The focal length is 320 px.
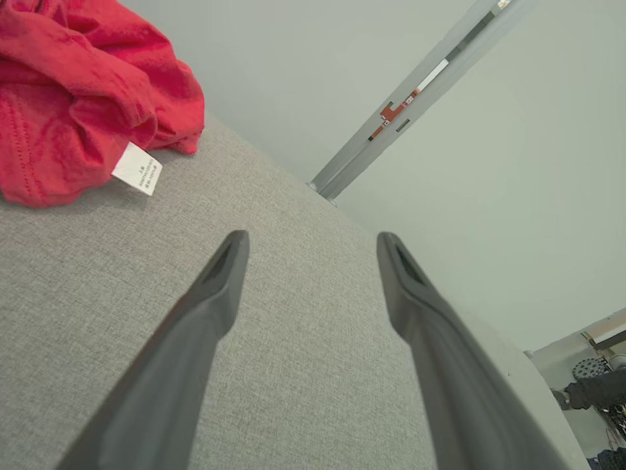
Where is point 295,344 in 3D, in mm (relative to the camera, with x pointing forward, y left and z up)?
(258, 15, -88)

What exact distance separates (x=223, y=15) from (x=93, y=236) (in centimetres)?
58.9

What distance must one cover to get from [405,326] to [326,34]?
67.5 cm

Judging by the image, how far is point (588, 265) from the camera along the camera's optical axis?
0.915 meters

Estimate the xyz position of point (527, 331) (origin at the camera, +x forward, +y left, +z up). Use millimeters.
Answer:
(1095, -724, -327)

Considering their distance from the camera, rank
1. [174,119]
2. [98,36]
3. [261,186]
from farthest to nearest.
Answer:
[261,186]
[174,119]
[98,36]

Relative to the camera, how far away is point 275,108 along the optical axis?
2.303ft

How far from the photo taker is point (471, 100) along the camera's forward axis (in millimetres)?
674

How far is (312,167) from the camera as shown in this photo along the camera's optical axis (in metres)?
0.784

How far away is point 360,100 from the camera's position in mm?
686

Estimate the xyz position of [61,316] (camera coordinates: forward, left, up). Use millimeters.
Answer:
(167, 138, -45)

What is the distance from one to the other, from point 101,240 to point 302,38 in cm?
58.7

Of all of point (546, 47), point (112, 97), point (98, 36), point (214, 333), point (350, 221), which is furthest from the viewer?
point (546, 47)

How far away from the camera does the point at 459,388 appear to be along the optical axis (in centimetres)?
6.3

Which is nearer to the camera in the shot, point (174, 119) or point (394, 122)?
point (174, 119)

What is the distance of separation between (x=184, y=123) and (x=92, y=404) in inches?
8.80

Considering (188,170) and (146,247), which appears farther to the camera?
(188,170)

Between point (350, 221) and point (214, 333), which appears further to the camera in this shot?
point (350, 221)

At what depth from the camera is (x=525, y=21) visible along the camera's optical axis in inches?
23.04

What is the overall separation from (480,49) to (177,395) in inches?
30.42

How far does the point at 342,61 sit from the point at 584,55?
1.557 ft

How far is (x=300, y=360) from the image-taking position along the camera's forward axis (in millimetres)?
253

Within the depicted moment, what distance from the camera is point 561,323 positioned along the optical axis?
3.480 feet
